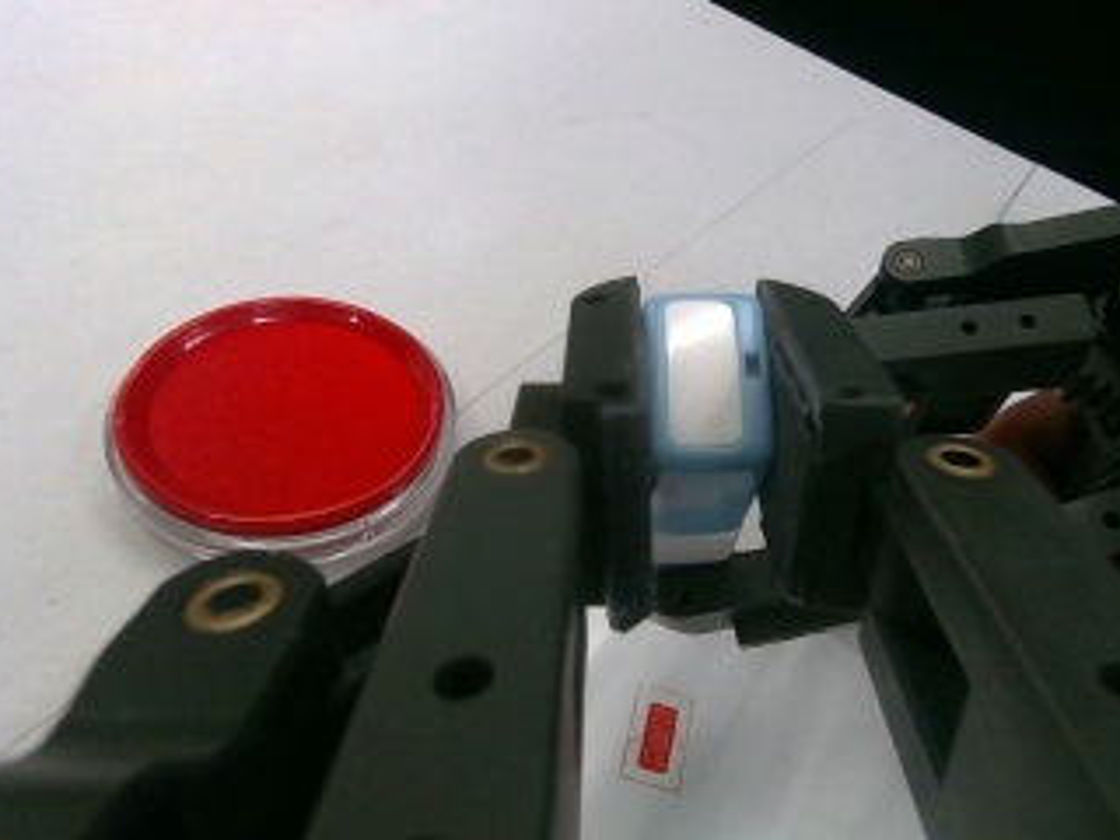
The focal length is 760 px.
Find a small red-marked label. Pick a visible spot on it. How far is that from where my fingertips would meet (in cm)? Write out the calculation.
Where the fingertips would meet: at (677, 387), depth: about 10.8 cm
Small red-marked label: at (652, 768), depth: about 16.6 cm
Forward = object depth - fingertip depth = 16.6 - 10.8 = 5.8 cm
Right of the fingertips: about -0.3 cm
Down from the fingertips: about 8.1 cm
Straight-line distance = sqrt(forward^2 + right^2 + down^2) = sqrt(5.8^2 + (-0.3)^2 + 8.1^2) = 10.0 cm
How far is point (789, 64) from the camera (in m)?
0.44
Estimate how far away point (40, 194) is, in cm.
23.2
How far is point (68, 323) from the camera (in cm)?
20.4
